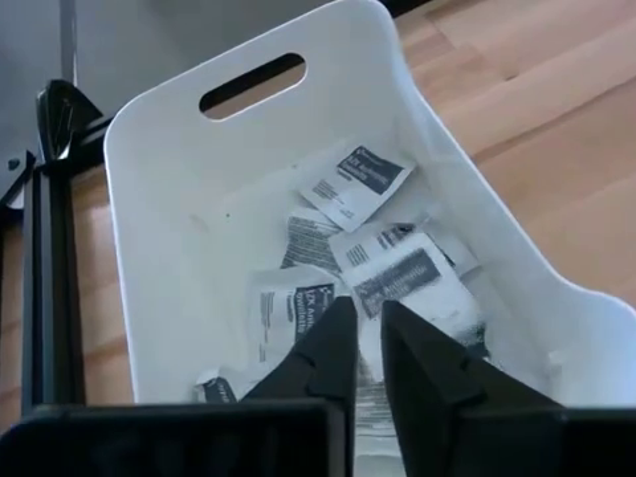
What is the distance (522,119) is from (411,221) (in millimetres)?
93

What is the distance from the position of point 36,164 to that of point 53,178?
1.4cm

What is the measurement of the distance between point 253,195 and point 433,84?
129mm

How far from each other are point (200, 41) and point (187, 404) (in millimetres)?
1888

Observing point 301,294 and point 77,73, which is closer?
point 301,294

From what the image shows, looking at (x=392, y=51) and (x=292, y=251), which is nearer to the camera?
(x=392, y=51)

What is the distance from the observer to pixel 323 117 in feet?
0.736

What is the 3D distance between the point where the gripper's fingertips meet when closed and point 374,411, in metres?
0.081

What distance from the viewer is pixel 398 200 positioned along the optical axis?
21.0 centimetres

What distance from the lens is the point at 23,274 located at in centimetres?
23.9

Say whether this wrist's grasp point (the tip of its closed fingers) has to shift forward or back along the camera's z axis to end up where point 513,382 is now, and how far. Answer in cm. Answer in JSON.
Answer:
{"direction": "back", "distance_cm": 4.5}

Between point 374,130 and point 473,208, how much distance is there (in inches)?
3.26

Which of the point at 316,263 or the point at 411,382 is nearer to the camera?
the point at 411,382

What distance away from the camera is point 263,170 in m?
0.238

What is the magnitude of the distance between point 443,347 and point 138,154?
0.532 feet

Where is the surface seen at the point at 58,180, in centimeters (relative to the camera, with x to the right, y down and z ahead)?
(-16.3, -3.6, 27.5)

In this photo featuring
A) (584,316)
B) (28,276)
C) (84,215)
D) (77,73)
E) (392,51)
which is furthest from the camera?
(77,73)

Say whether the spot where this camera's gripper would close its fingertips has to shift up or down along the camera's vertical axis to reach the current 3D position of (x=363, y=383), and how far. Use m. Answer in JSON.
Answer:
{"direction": "down", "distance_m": 0.040}

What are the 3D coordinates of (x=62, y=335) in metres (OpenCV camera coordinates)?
(-0.129, 0.049, 0.220)

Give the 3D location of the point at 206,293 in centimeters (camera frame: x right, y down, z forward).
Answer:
(-5.2, 2.6, 20.3)

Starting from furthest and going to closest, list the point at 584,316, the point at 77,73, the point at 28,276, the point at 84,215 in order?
1. the point at 77,73
2. the point at 84,215
3. the point at 28,276
4. the point at 584,316

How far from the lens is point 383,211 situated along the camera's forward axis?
21.0cm

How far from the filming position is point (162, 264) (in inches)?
6.96

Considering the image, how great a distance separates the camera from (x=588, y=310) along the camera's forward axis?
11.6 cm

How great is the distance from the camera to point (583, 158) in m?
0.210

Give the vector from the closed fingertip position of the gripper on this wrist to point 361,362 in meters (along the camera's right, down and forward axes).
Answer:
(0.004, 0.032, 0.072)

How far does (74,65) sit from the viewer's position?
1860mm
